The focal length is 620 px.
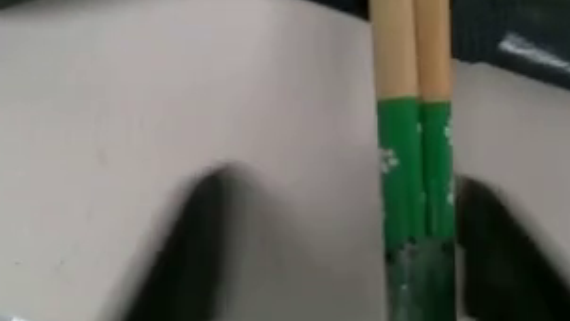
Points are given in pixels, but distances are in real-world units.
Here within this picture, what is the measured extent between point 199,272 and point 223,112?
0.147 feet

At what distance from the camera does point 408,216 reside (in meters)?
0.109

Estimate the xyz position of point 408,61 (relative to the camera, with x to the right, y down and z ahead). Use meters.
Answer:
(0.021, -0.017, 0.110)

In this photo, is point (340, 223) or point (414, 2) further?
point (340, 223)

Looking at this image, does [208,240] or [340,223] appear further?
[340,223]

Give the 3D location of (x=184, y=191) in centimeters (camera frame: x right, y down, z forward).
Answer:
(-2.3, 0.7, 13.5)

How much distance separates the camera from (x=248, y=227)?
5.37 inches

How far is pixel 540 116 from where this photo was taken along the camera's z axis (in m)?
0.134

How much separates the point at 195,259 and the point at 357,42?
60 mm

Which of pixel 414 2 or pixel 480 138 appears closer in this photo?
pixel 414 2

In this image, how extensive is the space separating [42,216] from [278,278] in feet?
0.177

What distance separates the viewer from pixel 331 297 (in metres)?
0.138

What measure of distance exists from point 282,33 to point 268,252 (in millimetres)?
48

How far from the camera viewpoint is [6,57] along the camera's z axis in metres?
0.132

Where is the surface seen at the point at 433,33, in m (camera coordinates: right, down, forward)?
(0.026, -0.022, 0.112)

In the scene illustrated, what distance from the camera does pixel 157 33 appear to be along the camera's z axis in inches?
5.20

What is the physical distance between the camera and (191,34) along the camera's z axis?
0.434ft

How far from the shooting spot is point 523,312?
91mm

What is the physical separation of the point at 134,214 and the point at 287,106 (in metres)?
0.041

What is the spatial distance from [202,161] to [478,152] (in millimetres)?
60

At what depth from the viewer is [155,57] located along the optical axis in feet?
0.435
